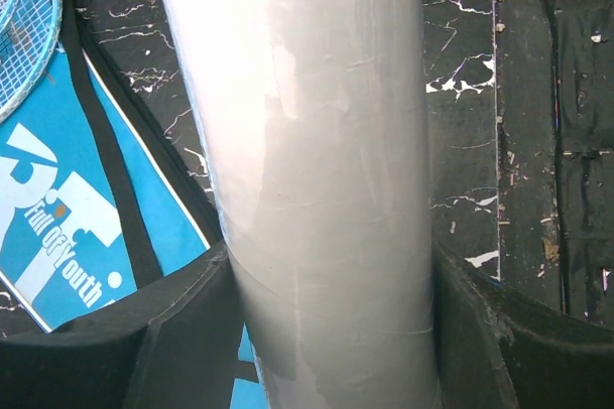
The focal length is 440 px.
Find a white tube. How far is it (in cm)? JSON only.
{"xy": [296, 19], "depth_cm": 8.2}
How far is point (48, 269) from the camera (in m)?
0.339
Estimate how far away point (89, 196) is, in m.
0.350
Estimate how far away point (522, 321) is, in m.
0.078
